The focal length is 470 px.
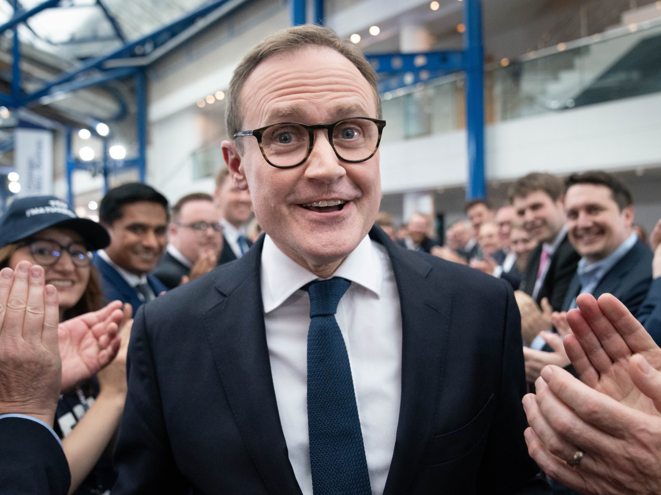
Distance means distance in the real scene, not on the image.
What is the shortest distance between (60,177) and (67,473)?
79.5 ft

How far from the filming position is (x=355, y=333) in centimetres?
127

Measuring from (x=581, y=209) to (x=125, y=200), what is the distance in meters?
2.65

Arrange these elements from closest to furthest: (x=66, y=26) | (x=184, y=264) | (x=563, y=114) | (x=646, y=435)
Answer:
(x=646, y=435) < (x=184, y=264) < (x=563, y=114) < (x=66, y=26)

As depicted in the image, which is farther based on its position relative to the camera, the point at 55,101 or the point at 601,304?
the point at 55,101

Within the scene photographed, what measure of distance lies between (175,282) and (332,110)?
2471 mm

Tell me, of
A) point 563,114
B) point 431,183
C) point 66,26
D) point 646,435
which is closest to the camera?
point 646,435

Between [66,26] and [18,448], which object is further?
[66,26]

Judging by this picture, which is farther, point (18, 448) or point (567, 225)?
point (567, 225)

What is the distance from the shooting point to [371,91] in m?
1.33

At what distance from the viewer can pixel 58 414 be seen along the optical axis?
1612mm

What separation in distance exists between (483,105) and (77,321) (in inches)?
330

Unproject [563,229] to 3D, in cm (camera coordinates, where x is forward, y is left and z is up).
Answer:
(342, -166, 13)

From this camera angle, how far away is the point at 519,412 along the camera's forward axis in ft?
4.14

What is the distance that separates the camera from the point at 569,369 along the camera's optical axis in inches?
76.8

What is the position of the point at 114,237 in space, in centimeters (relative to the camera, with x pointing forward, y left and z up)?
(278, 128, 6)

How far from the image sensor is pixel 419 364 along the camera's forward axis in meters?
1.17

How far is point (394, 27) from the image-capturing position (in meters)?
10.0

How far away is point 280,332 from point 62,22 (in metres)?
16.3

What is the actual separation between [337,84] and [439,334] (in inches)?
27.1

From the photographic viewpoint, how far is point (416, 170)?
981 cm

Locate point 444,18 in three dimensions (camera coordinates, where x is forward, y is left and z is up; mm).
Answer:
(9736, -2327, 4692)

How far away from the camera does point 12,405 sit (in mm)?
1099
